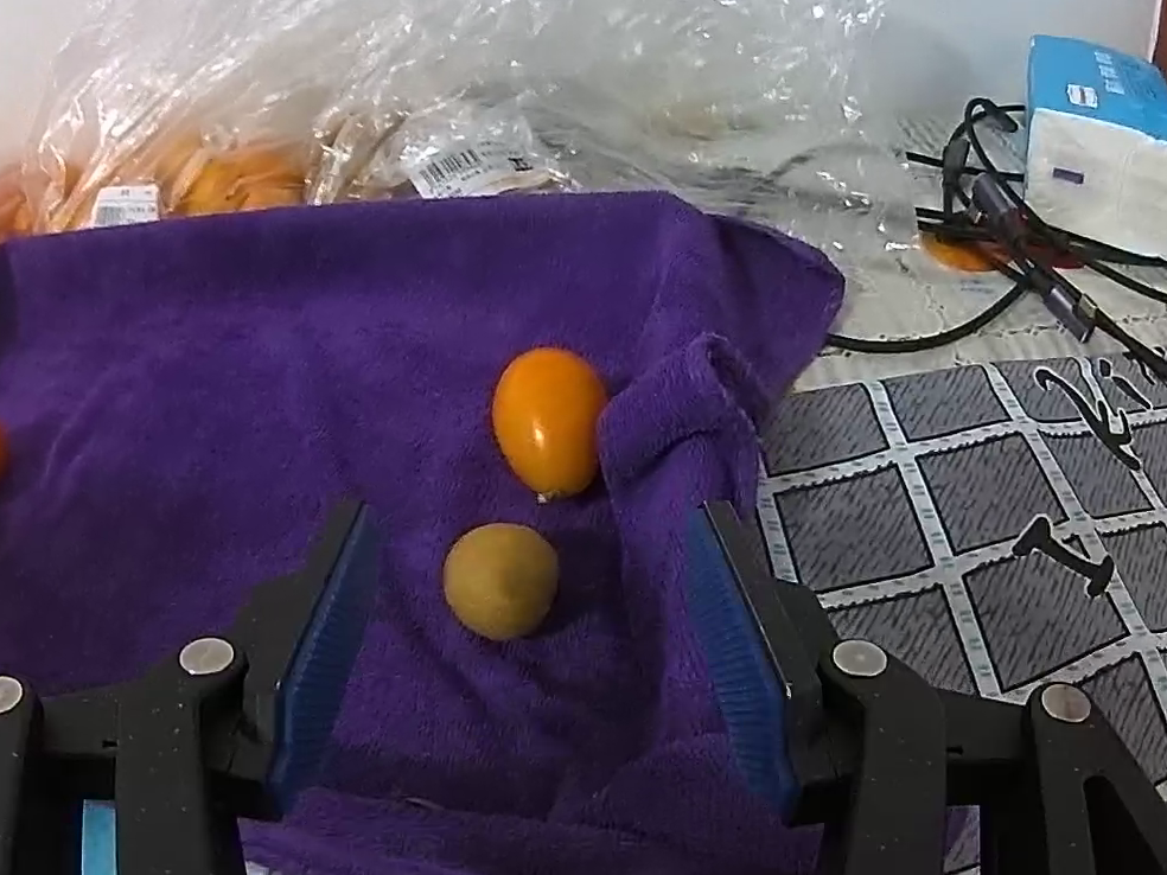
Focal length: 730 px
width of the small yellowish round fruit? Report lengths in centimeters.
2.6
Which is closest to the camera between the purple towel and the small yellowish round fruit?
small yellowish round fruit
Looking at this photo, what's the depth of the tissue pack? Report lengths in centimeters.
23.0
